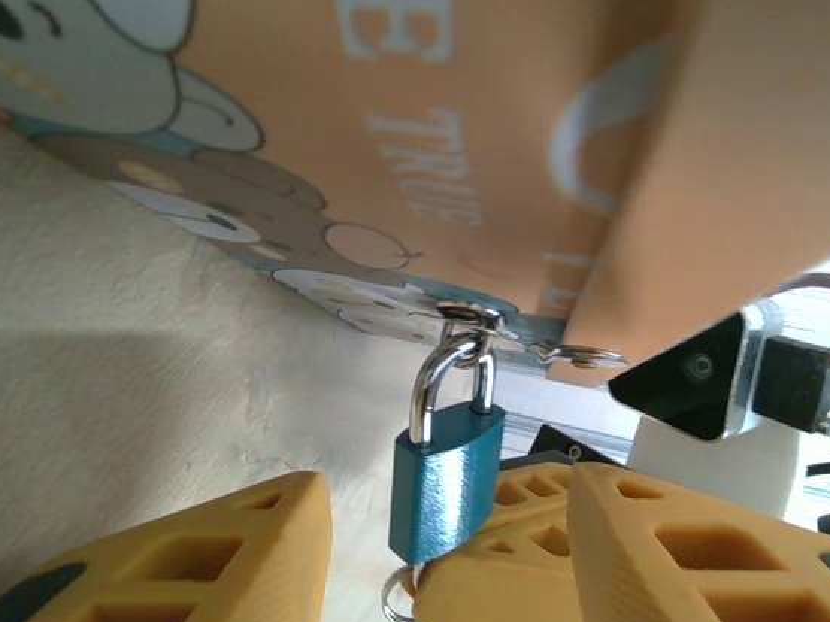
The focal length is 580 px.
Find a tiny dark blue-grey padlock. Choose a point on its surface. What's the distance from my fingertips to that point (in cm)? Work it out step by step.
Where the fingertips would meet: pixel (443, 491), depth ≈ 9.4 cm
Tiny dark blue-grey padlock: pixel (450, 446), depth ≈ 10.2 cm
Forward = object depth - fingertip depth = 10.2 - 9.4 = 0.8 cm
Right of the fingertips ≈ 0.1 cm
Down from the fingertips ≈ -0.5 cm
Total distance = √(forward² + right² + down²) = √(0.8² + 0.1² + (-0.5)²) = 0.9 cm
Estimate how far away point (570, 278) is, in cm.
6.7
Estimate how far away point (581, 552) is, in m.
0.086
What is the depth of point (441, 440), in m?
0.104
